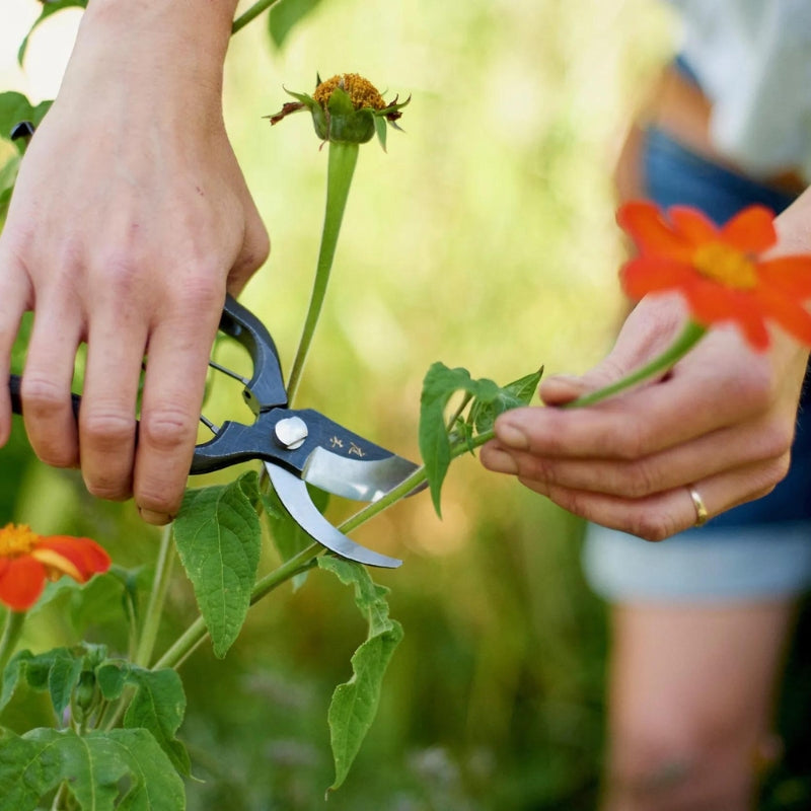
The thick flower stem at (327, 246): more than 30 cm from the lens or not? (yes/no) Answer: Yes
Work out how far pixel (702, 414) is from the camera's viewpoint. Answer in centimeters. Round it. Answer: ~61 cm
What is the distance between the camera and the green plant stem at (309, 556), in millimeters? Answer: ~629 mm
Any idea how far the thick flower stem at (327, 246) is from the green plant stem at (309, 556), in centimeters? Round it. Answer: ~12 cm
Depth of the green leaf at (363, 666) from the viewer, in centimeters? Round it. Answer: ~59 cm
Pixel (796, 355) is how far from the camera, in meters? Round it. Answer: ~0.66 m
